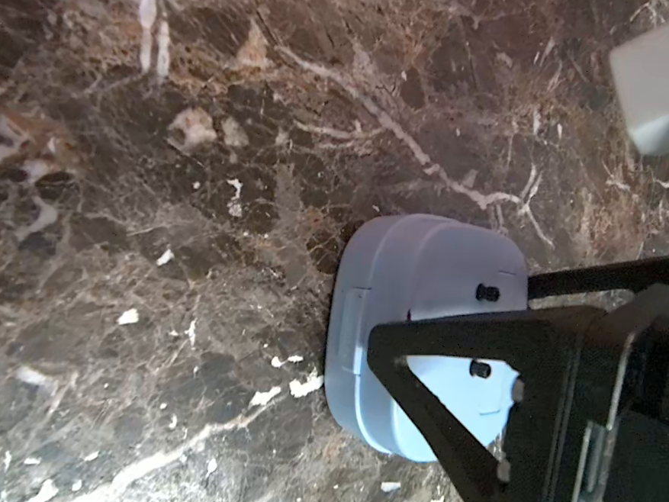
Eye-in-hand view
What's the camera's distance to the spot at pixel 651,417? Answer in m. 0.124 m
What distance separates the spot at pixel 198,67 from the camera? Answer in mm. 166 mm
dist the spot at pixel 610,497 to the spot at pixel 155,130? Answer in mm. 159 mm
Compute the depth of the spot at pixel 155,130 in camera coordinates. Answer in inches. 6.2 in
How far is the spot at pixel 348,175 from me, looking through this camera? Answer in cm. 21.3 cm
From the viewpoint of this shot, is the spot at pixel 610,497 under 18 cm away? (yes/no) Yes
